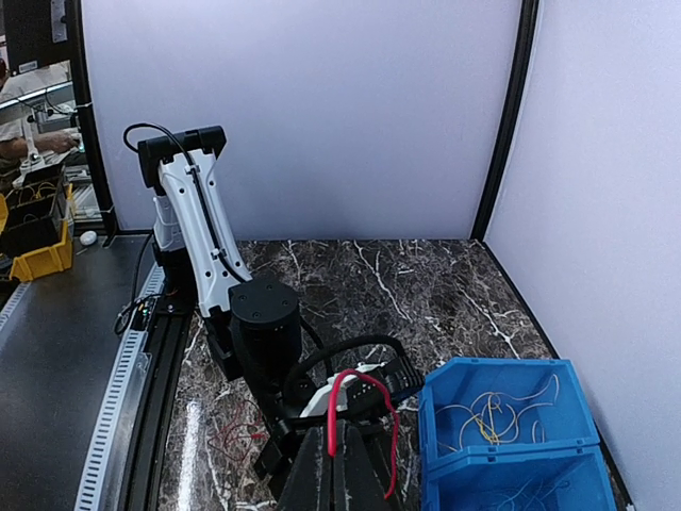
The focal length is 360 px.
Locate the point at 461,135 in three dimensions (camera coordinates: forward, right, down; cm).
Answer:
(82.8, 32.3, -29.8)

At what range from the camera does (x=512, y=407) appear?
52.0 cm

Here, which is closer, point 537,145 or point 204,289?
point 204,289

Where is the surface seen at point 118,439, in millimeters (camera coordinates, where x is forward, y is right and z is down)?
(440, -320, 276)

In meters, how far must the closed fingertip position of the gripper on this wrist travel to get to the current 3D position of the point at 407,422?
0.484

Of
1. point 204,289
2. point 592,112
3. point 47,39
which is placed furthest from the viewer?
point 47,39

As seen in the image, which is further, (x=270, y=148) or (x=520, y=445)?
(x=270, y=148)

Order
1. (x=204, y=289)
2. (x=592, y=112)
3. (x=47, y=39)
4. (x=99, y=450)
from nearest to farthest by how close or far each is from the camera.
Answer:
1. (x=204, y=289)
2. (x=99, y=450)
3. (x=592, y=112)
4. (x=47, y=39)

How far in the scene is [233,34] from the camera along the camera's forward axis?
64.4 centimetres

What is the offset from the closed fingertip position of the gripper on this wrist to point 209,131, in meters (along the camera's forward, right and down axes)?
(0.293, -0.139, -0.195)

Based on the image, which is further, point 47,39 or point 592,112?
point 47,39

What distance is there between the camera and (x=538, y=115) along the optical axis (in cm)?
69.0

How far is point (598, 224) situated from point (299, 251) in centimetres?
64.9

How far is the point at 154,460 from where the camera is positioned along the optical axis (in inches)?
16.86

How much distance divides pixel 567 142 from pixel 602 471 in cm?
59.7

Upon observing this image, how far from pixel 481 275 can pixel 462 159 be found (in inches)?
11.66

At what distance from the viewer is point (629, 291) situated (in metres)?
0.465

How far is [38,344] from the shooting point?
551 mm

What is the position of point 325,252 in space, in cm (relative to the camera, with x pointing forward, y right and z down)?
(86.2, -1.3, -0.9)

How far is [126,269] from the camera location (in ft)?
2.486

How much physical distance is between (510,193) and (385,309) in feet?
1.483

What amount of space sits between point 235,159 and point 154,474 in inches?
26.30

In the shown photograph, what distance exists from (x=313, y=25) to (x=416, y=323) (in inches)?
25.25

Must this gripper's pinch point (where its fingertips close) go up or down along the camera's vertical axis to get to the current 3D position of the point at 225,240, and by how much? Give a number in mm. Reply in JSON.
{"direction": "up", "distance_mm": 70}

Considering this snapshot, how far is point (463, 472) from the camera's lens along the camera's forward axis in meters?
0.367

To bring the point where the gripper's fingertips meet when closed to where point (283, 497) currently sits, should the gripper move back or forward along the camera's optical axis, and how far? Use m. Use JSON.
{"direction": "back", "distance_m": 0.033}

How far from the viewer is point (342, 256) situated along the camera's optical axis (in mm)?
856
